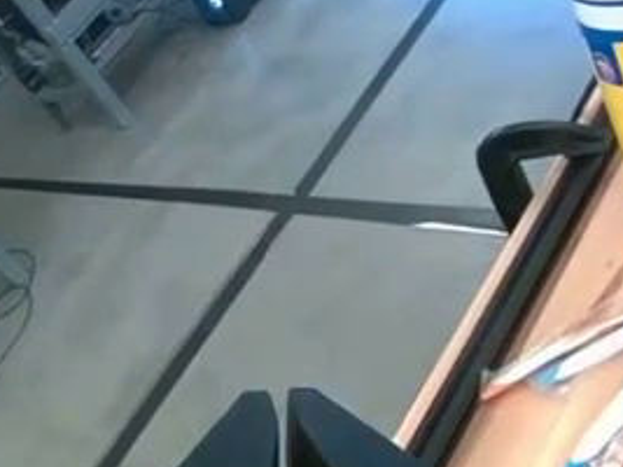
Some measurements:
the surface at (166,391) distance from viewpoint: 2.11 m.
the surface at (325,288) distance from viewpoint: 2.09 m.
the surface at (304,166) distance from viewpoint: 2.57 m.
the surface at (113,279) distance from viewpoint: 2.71 m.
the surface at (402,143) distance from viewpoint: 2.38 m.
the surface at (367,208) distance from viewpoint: 2.23 m.
